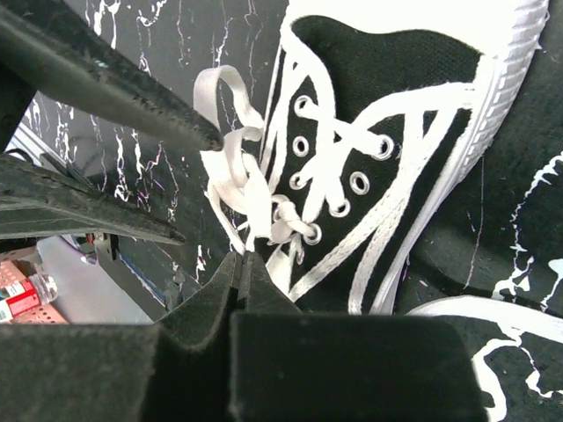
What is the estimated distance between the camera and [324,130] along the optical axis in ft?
0.483

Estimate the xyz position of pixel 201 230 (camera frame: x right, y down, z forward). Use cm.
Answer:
(-6.7, 1.6, 31.3)

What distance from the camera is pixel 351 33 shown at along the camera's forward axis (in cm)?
13.5

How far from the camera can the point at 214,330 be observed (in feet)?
0.236

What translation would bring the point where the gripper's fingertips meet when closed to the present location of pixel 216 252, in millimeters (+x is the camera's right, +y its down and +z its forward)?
(-38, 15, 161)

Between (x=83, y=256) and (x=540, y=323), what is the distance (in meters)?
0.560

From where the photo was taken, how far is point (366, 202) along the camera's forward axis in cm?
13.8

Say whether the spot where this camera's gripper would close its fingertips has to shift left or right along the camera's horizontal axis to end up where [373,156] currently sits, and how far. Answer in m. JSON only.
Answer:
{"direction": "right", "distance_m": 0.046}

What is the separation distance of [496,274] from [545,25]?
0.318 ft

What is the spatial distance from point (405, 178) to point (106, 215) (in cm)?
9.3

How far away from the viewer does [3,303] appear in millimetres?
699

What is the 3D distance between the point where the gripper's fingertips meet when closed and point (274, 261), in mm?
23

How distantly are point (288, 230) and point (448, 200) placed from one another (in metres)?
0.074

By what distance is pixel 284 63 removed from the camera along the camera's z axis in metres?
0.155

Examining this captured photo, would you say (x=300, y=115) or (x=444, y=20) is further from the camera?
(x=300, y=115)

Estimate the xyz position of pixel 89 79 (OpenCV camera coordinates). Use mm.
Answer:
(-50, -34, 96)

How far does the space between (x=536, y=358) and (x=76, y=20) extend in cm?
21.0

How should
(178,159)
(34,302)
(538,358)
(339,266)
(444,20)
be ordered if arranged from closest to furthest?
(444,20) → (339,266) → (538,358) → (178,159) → (34,302)

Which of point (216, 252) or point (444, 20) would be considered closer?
point (444, 20)

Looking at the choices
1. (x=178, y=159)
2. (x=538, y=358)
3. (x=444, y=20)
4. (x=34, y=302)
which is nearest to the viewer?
(x=444, y=20)

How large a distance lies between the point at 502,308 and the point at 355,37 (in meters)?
0.128

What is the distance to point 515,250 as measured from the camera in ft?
0.525

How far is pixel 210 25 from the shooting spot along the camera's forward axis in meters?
0.231

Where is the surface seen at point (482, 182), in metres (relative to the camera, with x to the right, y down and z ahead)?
(0.082, -0.012, 0.159)

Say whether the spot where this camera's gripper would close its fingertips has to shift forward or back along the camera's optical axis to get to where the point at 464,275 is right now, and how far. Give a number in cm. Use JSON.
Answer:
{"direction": "forward", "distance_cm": 2.9}

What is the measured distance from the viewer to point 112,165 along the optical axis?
0.387 meters

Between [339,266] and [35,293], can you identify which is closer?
[339,266]
